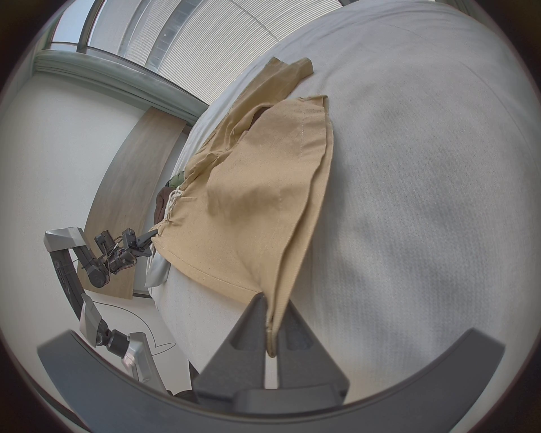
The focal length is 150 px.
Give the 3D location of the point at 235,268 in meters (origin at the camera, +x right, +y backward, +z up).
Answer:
(-0.038, -0.154, -0.056)

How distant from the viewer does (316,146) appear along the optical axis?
11.5cm

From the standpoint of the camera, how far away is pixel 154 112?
918 mm

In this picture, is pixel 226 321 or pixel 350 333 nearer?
pixel 350 333

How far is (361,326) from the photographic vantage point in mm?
71

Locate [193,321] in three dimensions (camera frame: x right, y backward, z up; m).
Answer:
(-0.145, -0.218, -0.196)

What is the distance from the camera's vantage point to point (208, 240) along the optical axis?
8.10 inches

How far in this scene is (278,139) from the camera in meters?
0.139

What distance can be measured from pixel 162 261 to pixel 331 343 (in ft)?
1.667

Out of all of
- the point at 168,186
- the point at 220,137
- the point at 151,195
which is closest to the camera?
the point at 220,137

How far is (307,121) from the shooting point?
0.124 metres

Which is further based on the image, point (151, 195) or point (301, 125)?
point (151, 195)

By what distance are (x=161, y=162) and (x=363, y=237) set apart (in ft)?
4.405

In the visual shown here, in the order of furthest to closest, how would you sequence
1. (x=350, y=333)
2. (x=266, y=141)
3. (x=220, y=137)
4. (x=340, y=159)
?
1. (x=220, y=137)
2. (x=266, y=141)
3. (x=340, y=159)
4. (x=350, y=333)

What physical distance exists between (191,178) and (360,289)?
14.52 inches

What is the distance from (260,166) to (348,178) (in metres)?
0.083

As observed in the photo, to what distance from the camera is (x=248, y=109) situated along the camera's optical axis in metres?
0.227

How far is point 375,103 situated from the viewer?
9.6 cm

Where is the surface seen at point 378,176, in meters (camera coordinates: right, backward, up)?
(0.079, -0.090, 0.030)

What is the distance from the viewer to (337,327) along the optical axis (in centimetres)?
8.1

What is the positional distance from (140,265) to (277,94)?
45.04 inches

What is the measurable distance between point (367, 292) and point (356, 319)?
2.0cm

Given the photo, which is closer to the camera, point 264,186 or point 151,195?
point 264,186
